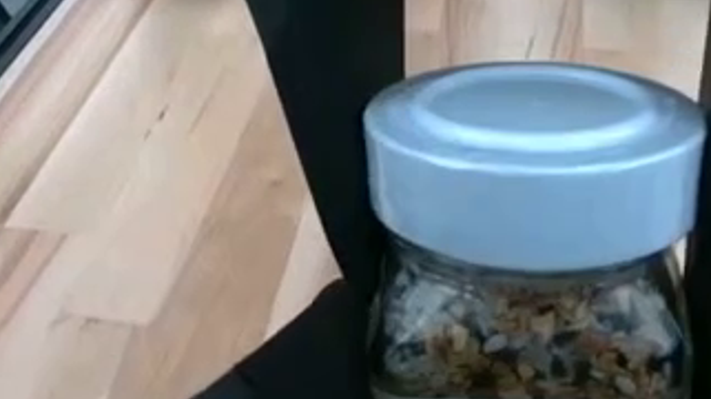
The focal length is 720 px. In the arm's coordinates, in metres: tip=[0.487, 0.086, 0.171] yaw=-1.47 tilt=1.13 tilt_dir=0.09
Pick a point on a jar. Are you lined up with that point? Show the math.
Jar: at (534, 156)
Where the gripper would land if lowered vertically: (526, 312)
Error right in the picture ≈ -0.002 m
Error up in the picture ≈ -0.003 m
Picture right, in the arm's axes = (cos(yaw), sin(yaw)) = (cos(-1.47), sin(-1.47)) = (0.101, -0.995)
Picture up, in the arm's axes = (-sin(yaw), cos(yaw)) = (0.995, 0.101)
Move = error right · picture right + error up · picture up = -0.002 · (0.101, -0.995) + (-0.003) · (0.995, 0.101) = (-0.003, 0.002) m
Target = tip + move = (0.487, 0.086) + (-0.003, 0.002) = (0.484, 0.088) m
Length of the move = √((-0.003)² + 0.002²) = 0.004 m
Lined up (within 0.02 m)? 0.004 < 0.02, so yes
